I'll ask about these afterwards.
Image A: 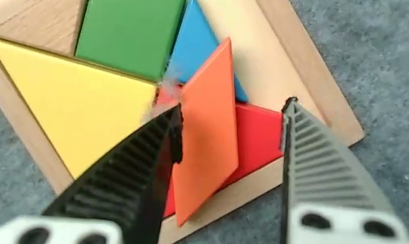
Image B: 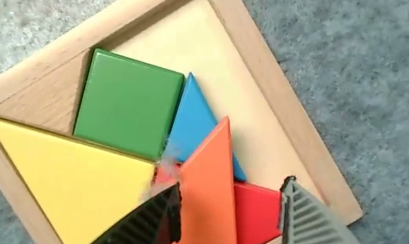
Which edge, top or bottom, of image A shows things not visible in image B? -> Bottom.
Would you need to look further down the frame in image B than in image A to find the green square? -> Yes.
